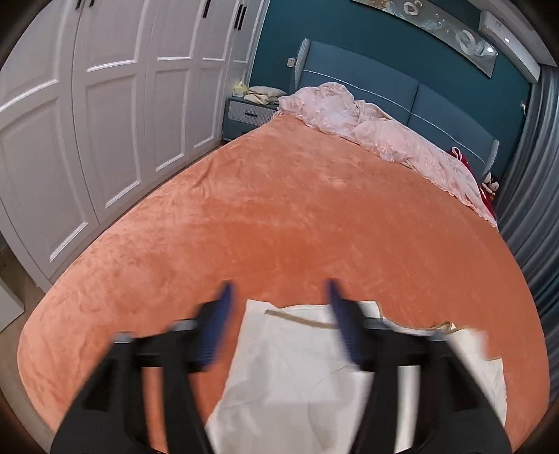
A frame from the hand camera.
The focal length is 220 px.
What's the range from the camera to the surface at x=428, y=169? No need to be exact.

About 108 cm.

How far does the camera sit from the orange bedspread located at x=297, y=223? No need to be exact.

About 45 cm.

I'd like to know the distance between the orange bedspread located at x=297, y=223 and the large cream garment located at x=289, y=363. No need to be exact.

About 28 cm.

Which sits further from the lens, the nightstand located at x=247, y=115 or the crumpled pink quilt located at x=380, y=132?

The nightstand.

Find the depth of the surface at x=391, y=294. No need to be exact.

About 36 cm.

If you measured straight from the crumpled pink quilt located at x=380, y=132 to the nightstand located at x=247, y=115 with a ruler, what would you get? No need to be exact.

About 100 cm.

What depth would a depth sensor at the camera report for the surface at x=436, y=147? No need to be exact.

About 113 cm.

